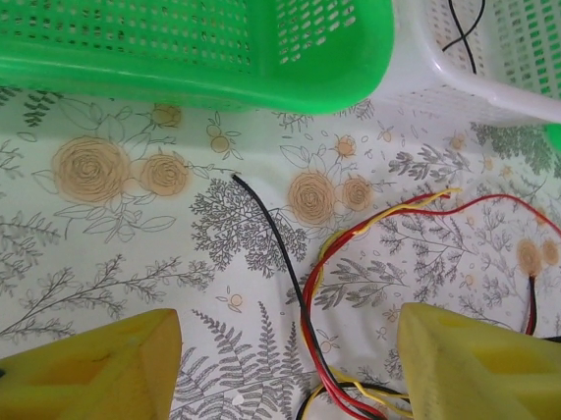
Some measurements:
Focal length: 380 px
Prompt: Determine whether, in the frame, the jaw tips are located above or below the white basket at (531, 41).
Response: Below

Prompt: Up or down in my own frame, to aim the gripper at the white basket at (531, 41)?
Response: Up

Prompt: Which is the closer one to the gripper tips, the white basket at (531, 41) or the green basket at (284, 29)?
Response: The green basket

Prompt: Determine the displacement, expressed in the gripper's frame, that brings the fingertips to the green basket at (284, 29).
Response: Left 0.001 m; up 0.053 m; forward 0.225 m

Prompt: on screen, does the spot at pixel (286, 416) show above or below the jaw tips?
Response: Below

